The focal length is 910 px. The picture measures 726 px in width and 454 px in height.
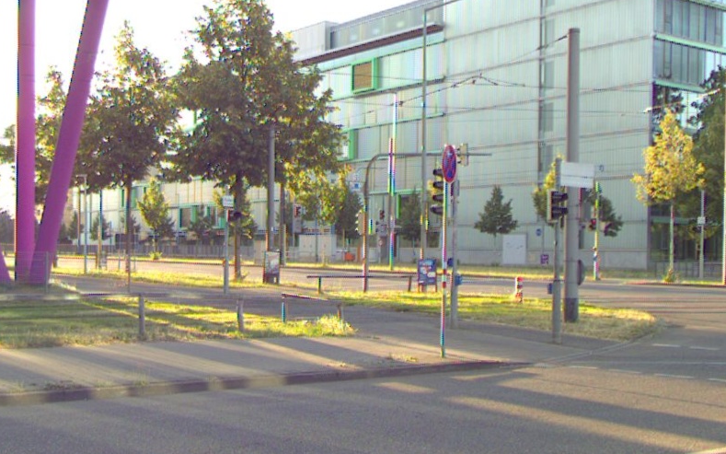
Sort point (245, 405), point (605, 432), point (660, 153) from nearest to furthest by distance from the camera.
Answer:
point (605, 432)
point (245, 405)
point (660, 153)

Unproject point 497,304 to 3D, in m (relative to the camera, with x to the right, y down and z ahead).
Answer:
(3.26, 1.89, 23.93)

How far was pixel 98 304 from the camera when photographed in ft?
68.6

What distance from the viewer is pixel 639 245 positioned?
79.6 m

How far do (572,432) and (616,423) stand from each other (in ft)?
2.12

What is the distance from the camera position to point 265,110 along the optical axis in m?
40.7

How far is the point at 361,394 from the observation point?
1026 centimetres

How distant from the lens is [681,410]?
981cm

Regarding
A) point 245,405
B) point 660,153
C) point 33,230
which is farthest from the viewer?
point 660,153

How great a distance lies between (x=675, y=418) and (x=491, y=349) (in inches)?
258

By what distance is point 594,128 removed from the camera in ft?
272

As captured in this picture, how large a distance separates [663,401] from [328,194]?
162 feet

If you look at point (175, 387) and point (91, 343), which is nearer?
point (175, 387)

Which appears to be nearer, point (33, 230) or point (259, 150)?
point (33, 230)

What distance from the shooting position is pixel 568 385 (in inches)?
458

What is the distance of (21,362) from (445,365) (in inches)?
247

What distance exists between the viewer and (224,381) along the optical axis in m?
11.0

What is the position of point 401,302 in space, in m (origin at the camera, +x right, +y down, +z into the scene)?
(0.92, 1.94, 24.66)

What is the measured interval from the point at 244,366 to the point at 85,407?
3.24 m

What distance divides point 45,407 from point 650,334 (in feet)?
44.6

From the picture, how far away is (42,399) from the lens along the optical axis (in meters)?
9.03

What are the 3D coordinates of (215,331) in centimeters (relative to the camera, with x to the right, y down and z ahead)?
(-249, 171, 1513)

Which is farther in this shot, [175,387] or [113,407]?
[175,387]
